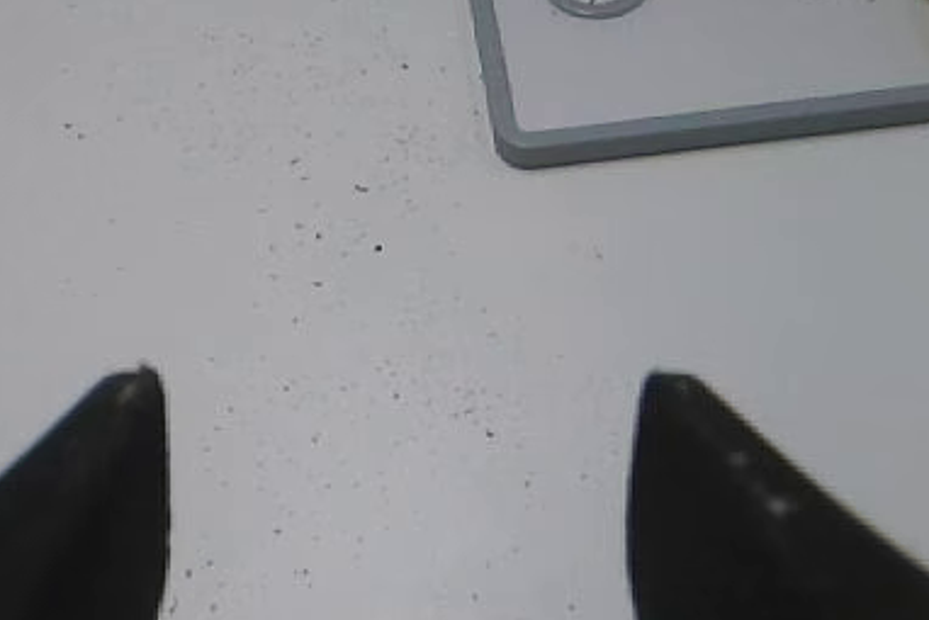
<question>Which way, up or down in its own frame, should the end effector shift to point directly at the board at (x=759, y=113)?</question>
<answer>down</answer>
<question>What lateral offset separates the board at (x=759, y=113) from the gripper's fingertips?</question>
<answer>12.5 cm right</answer>
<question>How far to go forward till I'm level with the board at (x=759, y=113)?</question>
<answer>28.1 cm</answer>
